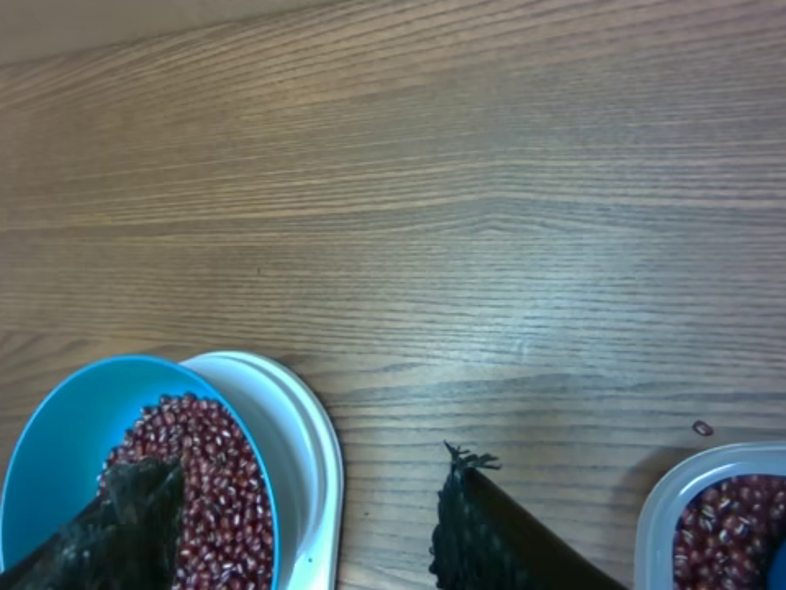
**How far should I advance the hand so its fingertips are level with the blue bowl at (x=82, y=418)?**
approx. 17.4 centimetres

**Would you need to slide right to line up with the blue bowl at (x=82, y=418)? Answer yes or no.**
no

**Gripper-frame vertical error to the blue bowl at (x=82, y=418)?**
12.2 centimetres down

